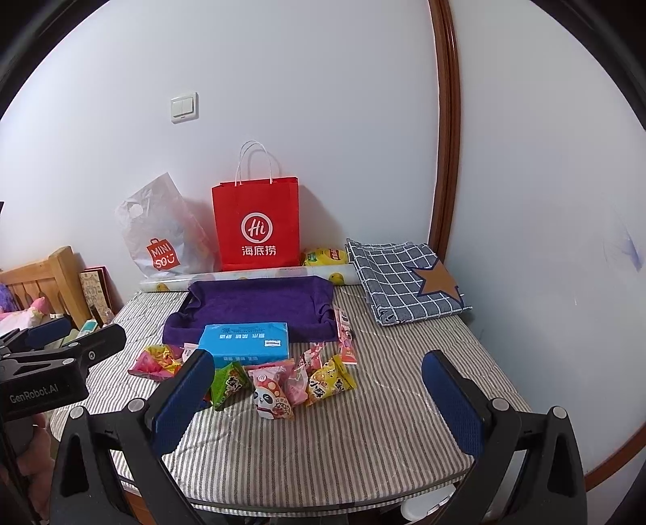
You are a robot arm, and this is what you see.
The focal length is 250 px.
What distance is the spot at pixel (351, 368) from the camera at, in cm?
41.5
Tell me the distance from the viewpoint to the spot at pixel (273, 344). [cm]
38.5
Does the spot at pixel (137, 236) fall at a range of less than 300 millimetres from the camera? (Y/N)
N
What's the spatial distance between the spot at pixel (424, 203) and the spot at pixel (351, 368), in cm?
60.4
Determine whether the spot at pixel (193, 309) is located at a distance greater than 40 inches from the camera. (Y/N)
N
